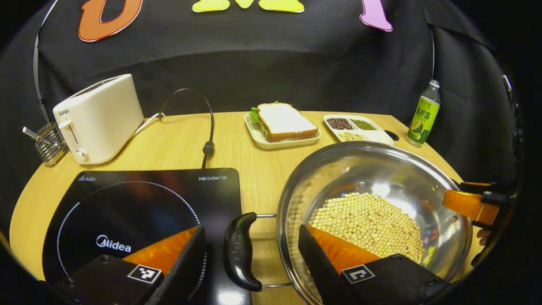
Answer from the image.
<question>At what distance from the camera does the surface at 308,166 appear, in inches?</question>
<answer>About 8.1 inches</answer>
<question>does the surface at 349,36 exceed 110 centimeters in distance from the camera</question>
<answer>Nope</answer>
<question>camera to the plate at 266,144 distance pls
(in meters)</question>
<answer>About 0.342 meters</answer>
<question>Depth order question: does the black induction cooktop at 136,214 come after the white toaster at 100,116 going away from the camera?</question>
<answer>Nope</answer>
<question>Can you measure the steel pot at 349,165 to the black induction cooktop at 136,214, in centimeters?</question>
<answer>About 28.2 centimeters</answer>
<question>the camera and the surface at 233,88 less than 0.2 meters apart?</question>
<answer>Nope</answer>
